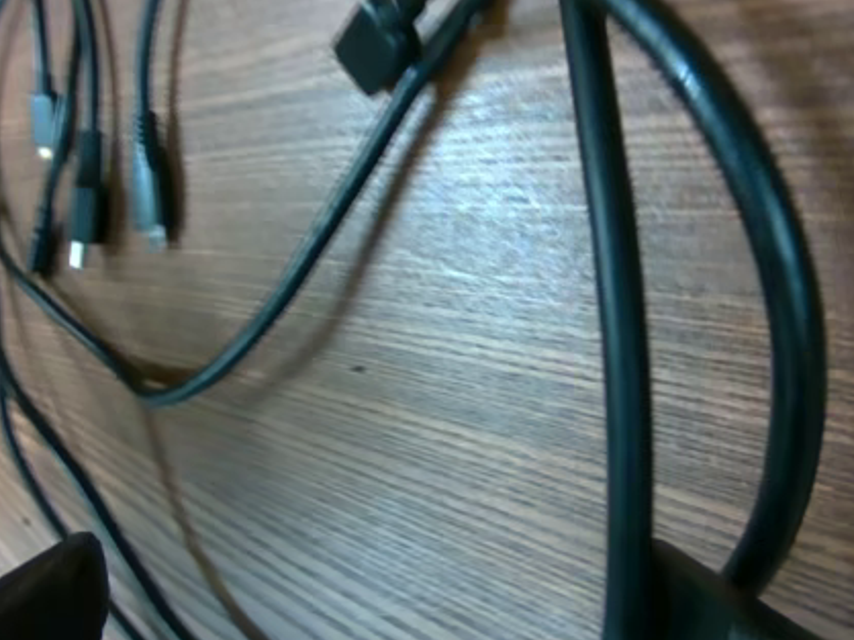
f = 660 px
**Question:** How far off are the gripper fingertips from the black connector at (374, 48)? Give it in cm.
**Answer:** 10.8 centimeters in a straight line.

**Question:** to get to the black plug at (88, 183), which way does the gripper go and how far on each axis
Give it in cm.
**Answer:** To get to the black plug at (88, 183): 10.8 centimeters left, 1.7 centimeters up and 17.7 centimeters forward.

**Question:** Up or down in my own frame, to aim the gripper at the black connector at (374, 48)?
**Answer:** For pointing at the black connector at (374, 48), the required vertical shift in the gripper frame is up.

